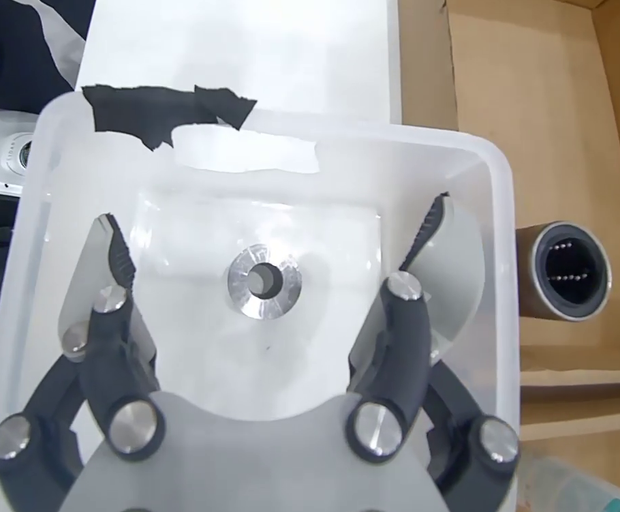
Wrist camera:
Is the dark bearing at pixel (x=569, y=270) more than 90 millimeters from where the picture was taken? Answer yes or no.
Yes
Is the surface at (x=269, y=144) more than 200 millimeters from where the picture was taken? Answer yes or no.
No
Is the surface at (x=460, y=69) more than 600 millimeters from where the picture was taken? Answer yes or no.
No
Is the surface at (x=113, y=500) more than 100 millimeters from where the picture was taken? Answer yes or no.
No
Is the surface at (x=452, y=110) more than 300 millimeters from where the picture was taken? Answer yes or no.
No
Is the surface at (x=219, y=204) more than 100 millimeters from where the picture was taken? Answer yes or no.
Yes
